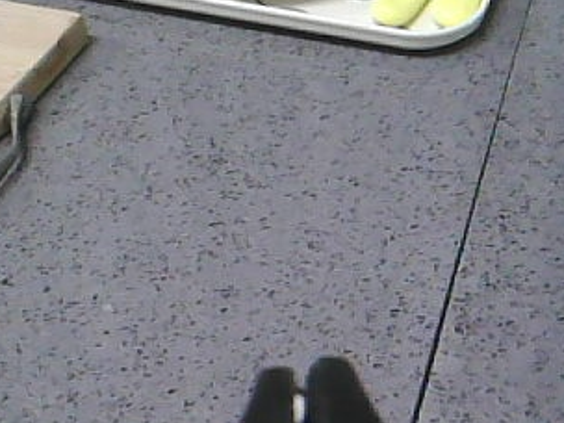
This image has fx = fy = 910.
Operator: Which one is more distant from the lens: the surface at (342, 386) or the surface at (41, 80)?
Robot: the surface at (41, 80)
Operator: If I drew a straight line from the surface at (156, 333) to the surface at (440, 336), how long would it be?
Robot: 10.3 centimeters
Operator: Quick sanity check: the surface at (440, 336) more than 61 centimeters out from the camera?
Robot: no
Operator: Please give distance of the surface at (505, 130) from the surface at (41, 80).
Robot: 22.1 centimeters
